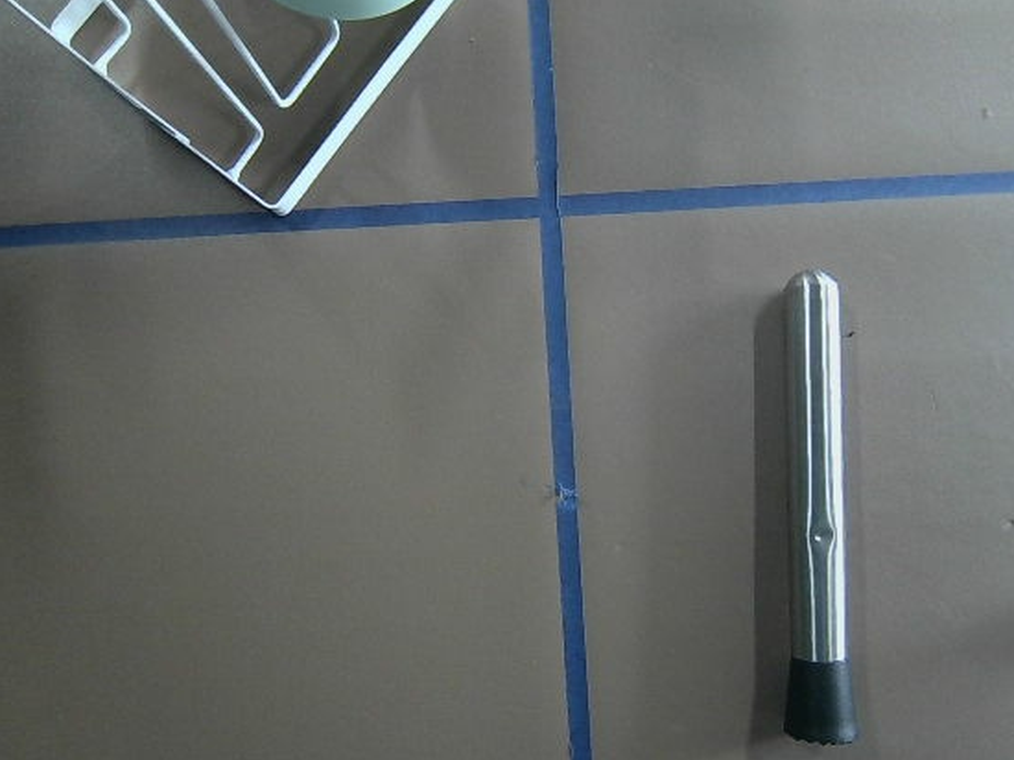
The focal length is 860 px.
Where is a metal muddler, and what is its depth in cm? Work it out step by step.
Pixel: (821, 701)
Opposite edges: (821, 272), (821, 742)
Apparent size = 742 − 272 = 470 px
Actual size ≈ 20.7 cm
Depth = focal length × actual size ÷ apparent size = 860 × 20.7 ÷ 470 = 37.9 cm
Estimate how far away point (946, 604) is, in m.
0.399
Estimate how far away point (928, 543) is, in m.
0.399
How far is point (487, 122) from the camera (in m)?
0.397
